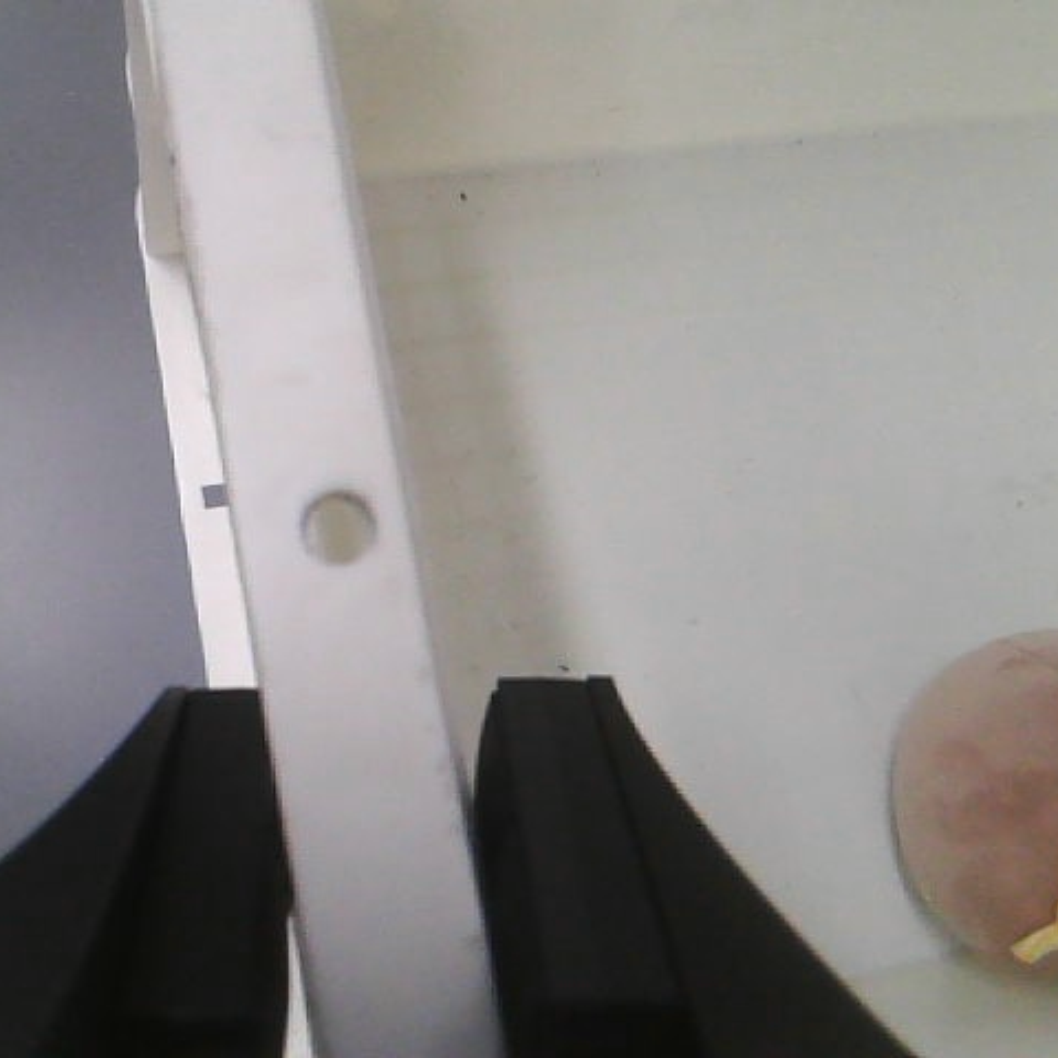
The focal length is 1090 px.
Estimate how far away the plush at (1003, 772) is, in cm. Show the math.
Actual size ≈ 8.4 cm
Edge pixels: (1003, 638), (1003, 973)
Apparent size = 973 − 638 = 335 px
Distance = focal length × actual size ÷ apparent size = 1090 × 8.4 ÷ 335 = 27.3 cm
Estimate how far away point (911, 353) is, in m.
0.34
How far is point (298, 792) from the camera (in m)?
0.09
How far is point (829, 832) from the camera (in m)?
0.30
